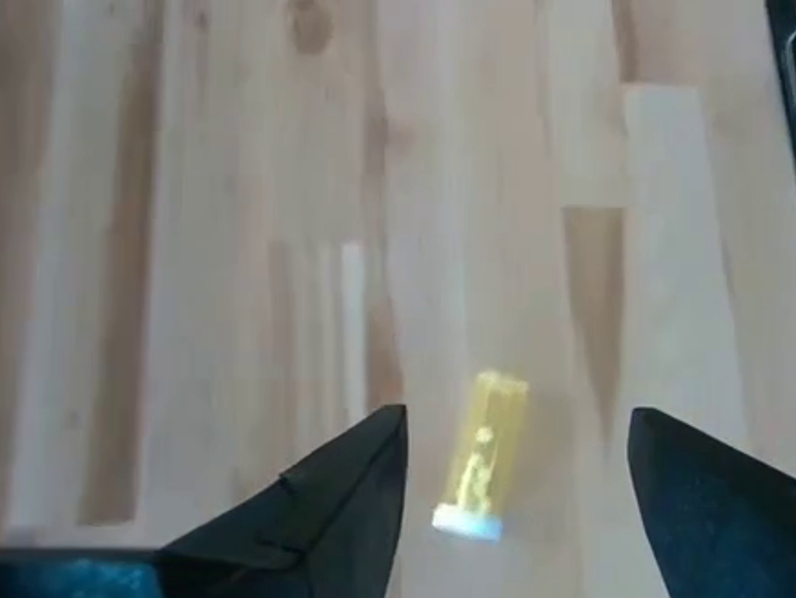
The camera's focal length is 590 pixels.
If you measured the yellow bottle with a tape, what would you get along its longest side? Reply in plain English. 6.9 cm.
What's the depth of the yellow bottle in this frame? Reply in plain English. 24.4 cm from the camera.
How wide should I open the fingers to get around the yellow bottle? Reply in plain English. It's about 2.4 cm across.
